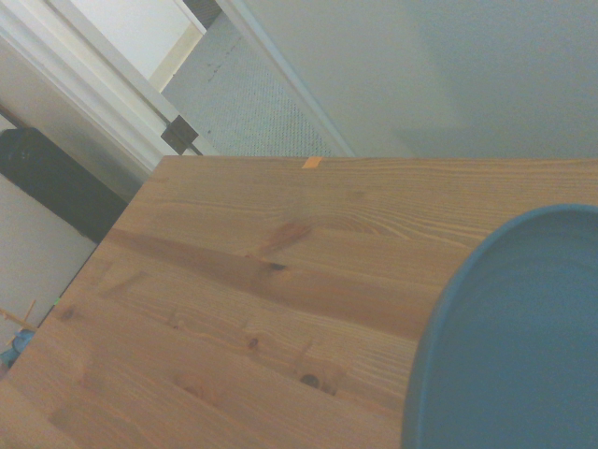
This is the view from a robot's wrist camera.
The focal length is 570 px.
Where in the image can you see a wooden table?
234,310

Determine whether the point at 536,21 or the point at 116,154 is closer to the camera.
That would be the point at 536,21.

